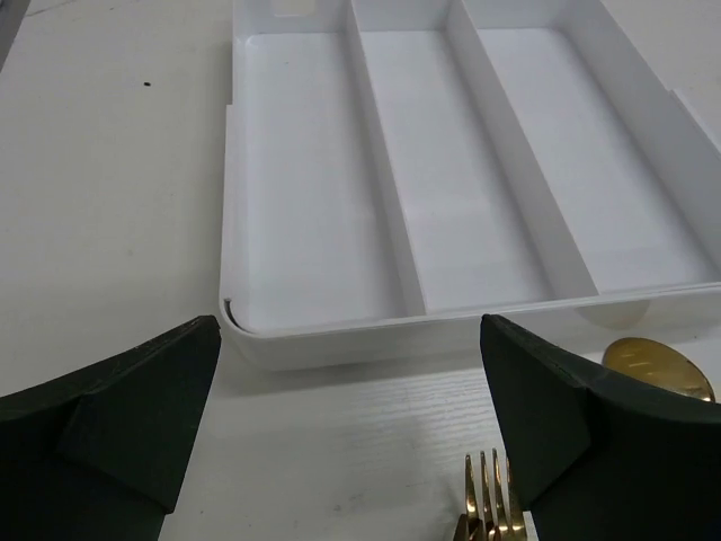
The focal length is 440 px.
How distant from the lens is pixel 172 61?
302mm

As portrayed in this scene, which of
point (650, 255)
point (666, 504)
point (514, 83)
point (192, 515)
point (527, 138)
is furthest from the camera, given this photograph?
point (514, 83)

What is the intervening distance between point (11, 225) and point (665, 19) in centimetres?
49.9

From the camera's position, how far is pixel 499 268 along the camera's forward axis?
23.2 cm

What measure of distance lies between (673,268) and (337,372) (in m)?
0.192

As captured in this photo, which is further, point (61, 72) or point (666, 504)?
point (61, 72)

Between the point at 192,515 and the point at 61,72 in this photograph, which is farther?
the point at 61,72

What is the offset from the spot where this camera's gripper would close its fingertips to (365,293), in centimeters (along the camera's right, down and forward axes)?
(0.7, -0.8, 6.9)

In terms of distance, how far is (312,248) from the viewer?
0.754 ft

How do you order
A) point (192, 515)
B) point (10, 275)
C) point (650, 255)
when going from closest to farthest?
1. point (192, 515)
2. point (10, 275)
3. point (650, 255)

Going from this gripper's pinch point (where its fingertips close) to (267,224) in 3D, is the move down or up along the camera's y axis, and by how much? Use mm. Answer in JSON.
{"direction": "up", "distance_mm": 44}

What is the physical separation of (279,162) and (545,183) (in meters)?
0.151

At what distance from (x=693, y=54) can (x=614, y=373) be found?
383 millimetres

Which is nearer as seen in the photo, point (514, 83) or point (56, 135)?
point (56, 135)

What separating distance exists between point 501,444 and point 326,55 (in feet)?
0.892

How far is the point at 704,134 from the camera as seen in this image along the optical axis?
245 millimetres

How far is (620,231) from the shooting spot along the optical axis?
0.250 meters

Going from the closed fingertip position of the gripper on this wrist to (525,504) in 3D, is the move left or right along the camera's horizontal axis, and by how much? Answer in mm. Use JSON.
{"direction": "right", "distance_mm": 47}

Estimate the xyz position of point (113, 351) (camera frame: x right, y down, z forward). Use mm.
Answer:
(-115, 34, 200)

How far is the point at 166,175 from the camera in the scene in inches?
9.92

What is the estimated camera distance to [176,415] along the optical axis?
0.388 feet

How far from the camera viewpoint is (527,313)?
187mm

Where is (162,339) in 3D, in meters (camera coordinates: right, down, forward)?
(-0.054, 0.017, 0.118)

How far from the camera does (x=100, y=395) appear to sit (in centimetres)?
8.5

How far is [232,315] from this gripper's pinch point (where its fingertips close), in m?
0.050

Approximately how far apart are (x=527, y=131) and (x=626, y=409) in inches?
10.05

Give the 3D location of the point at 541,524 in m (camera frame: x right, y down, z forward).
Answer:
(0.041, 0.057, 0.101)
